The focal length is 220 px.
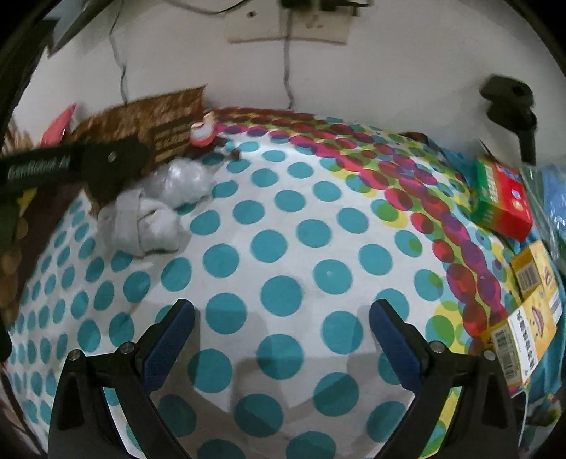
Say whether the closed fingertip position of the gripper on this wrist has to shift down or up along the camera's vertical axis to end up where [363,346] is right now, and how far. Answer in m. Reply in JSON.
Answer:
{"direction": "down", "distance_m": 0.021}

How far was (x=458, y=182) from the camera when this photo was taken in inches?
7.66

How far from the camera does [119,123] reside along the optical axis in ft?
0.326

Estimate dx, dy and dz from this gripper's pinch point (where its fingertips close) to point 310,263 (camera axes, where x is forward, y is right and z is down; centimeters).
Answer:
(0.6, 1.6, -2.2)

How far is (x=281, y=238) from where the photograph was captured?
5.79 inches

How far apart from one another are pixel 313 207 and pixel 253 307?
88 millimetres

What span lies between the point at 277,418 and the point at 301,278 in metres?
0.082

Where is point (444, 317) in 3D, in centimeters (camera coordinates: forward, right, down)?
(10.7, 10.6, 5.1)

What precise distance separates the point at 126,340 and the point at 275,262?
0.369 ft

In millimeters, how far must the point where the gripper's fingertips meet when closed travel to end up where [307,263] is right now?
27

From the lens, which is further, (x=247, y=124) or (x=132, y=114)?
(x=247, y=124)

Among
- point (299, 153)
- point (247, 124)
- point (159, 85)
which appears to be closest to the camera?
point (299, 153)

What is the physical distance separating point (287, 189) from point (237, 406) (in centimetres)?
15.8

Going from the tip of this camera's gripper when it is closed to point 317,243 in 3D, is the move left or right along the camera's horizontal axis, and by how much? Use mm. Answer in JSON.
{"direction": "right", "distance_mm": 22}

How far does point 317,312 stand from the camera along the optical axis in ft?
0.381

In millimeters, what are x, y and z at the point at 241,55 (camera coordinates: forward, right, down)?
(233, -62, -275)

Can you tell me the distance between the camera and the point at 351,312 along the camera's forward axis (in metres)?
0.115

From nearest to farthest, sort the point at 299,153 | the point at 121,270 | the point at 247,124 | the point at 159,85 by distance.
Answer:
the point at 121,270
the point at 299,153
the point at 247,124
the point at 159,85

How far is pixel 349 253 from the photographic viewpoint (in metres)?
0.139

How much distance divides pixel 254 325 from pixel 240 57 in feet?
1.135

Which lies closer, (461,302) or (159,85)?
(461,302)

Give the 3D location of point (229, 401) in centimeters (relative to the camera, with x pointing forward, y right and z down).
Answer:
(8.6, -2.7, 8.2)

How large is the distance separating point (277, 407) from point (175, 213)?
0.132 metres

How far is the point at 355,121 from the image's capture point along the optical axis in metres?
0.268

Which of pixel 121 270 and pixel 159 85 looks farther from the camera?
pixel 159 85

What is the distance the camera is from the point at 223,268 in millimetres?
133

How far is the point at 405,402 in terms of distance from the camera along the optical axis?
0.080 m
